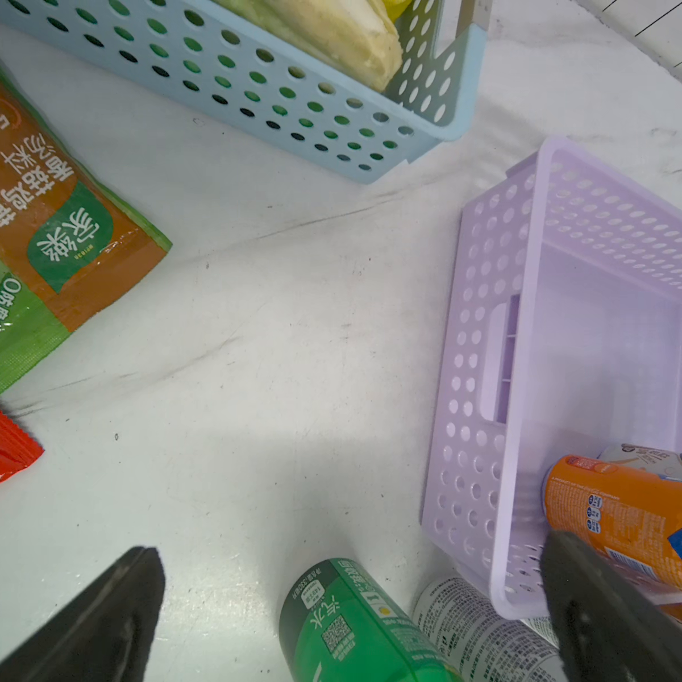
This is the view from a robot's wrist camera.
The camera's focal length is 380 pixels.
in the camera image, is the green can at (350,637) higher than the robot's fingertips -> No.
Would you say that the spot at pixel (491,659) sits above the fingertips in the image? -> No.
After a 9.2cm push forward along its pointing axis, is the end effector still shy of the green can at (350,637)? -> No.
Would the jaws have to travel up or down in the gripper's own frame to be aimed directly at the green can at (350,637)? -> Down.
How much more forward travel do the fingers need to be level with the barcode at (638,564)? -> 9.8cm.
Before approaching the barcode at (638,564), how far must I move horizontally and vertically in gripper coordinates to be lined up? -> 19.9cm to the right; 14.3cm down.
